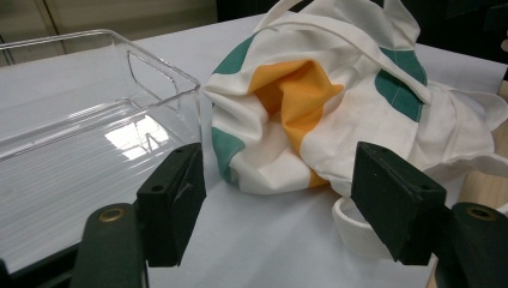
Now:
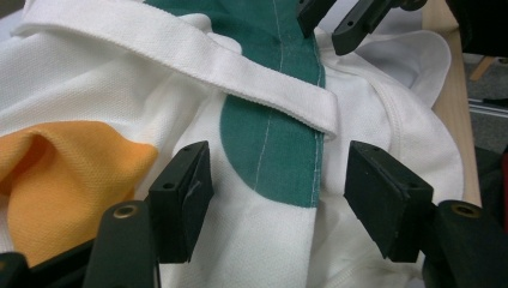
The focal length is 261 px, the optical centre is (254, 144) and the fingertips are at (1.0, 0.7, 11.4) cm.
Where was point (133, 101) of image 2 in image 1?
[328, 69]
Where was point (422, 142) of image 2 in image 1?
[473, 133]
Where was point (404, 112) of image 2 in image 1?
[466, 116]
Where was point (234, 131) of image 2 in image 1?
[381, 85]
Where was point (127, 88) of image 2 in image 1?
[328, 62]
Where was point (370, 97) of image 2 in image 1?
[447, 105]
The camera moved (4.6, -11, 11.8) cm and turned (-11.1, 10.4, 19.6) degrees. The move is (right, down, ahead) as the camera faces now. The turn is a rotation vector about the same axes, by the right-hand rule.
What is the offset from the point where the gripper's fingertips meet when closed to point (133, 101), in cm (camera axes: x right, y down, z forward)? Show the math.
Same point in image 1: (328, 69)
Lens distortion: small
Without the rotation = (328, 69) rotated by (11.1, -10.4, -19.6) degrees = (244, 0)
Disparity in x = 244 - 133 = 111 px
Pixels from centre = 244 - 254 = -10 px
Depth = (focal length · move right - pixels from centre · move ahead) / disparity = (261 · 4.6 - (-10) · 11.8) / 111 = (1200.6 - (-118)) / 111 = 1318.6 / 111 = 11.9 cm
Right of the camera = (x - centre x) · depth / focal length = (133 - 254) · 11.9 / 261 = -5.5 cm
Down from the camera = (y - centre y) · depth / focal length = (101 - 144) · 11.9 / 261 = -2.0 cm
From the fingertips = (right, down, depth) - fingertips = (-5.5, -2.0, 11.9) - (1.0, 0.7, 11.4) = (-6.5, -2.7, 0.5) cm
Is that point where the fingertips would close? no
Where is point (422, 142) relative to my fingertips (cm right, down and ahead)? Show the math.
Same point in image 1: (473, 133)
Lens distortion: small
Without the rotation = (473, 133) rotated by (11.1, -10.4, -19.6) degrees = (389, 25)
Disparity in y = 25 - 142 = -117 px
Pixels from centre = 25 - 144 = -119 px
Depth = (focal length · move down - pixels from centre · move ahead) / disparity = (261 · (-11) - (-119) · 11.8) / (-117) = (-2871 - (-1404.2)) / (-117) = -1466.8 / (-117) = 12.5 cm
Right of the camera = (x - centre x) · depth / focal length = (422 - 254) · 12.5 / 261 = 8.0 cm
Down from the camera = (y - centre y) · depth / focal length = (142 - 144) · 12.5 / 261 = -0.1 cm
From the fingertips = (right, down, depth) - fingertips = (8.0, -0.1, 12.5) - (1.0, 0.7, 11.4) = (7.0, -0.8, 1.1) cm
Is that point where the fingertips would close? no
